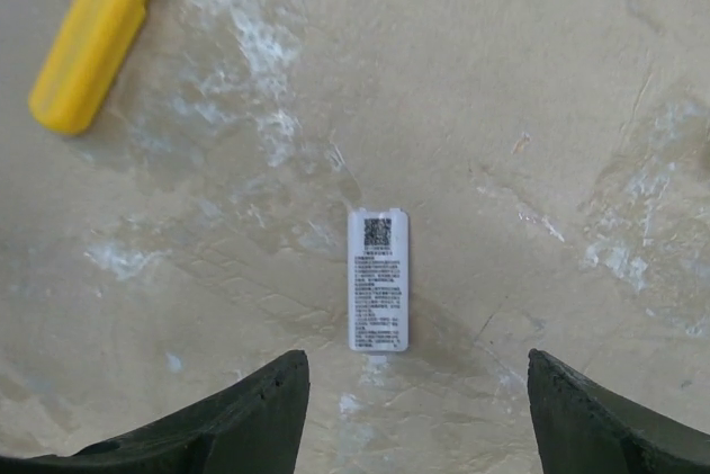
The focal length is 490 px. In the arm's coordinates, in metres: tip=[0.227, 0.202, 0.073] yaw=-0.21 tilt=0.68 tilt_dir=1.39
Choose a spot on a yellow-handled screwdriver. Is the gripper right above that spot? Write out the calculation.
Yellow-handled screwdriver: at (101, 21)
Going straight down, the gripper lands at: (422, 322)
Error right in the image: about -0.109 m
Error up in the image: about 0.111 m
Image right, in the arm's axes = (cos(yaw), sin(yaw)) = (cos(-0.21), sin(-0.21)) = (0.978, -0.208)
Image up, in the arm's axes = (-sin(yaw), cos(yaw)) = (0.208, 0.978)
Move = error right * image right + error up * image up = -0.109 * (0.978, -0.208) + 0.111 * (0.208, 0.978) = (-0.084, 0.131) m
New position = tip + move = (0.227, 0.202) + (-0.084, 0.131) = (0.143, 0.333) m
Length of the move = sqrt((-0.084)^2 + 0.131^2) = 0.156 m
Lined up (within 0.02 m)? 0.156 >= 0.02, so no
